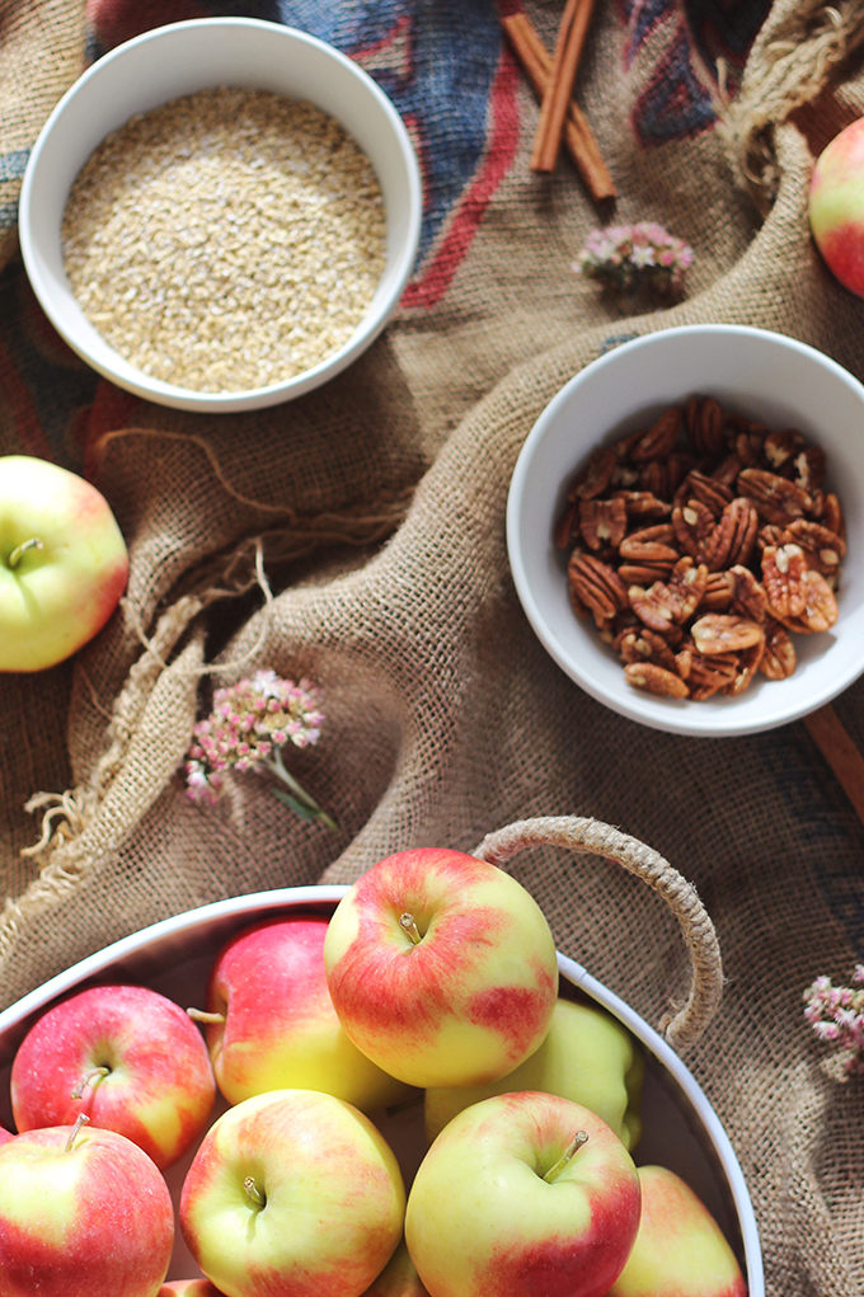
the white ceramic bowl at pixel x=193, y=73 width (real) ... 13.8 centimeters.
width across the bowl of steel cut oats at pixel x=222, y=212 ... 13.9 centimeters.
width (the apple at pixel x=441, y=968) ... 7.0 centimeters.
